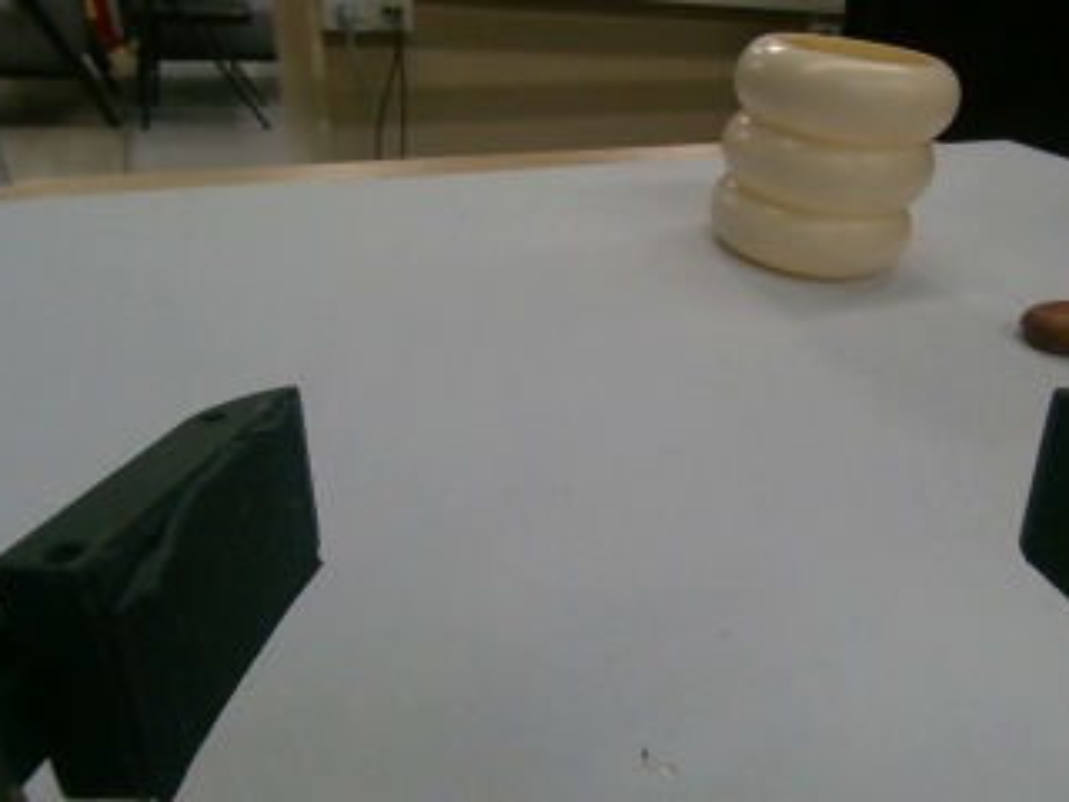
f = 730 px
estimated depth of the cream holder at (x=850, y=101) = 31.1 cm
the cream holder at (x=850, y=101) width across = 9.9 cm
